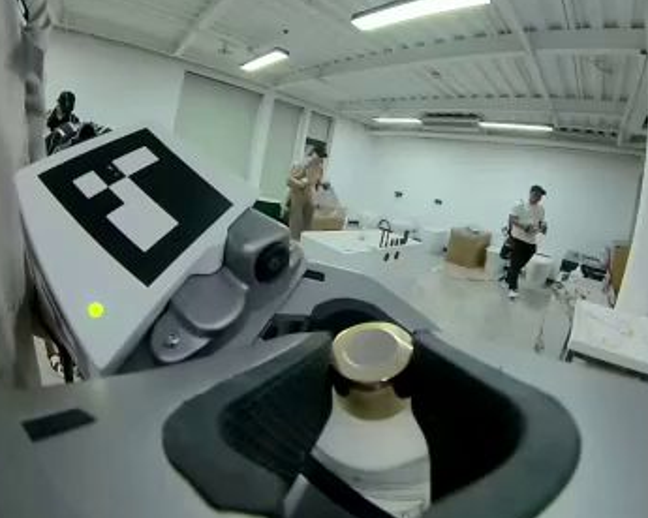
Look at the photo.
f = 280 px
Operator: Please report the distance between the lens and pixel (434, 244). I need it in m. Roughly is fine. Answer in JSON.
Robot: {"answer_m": 5.6}
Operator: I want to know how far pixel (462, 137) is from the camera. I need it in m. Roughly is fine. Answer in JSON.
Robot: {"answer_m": 4.9}
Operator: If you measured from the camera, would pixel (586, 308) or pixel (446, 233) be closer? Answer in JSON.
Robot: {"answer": "pixel (586, 308)"}
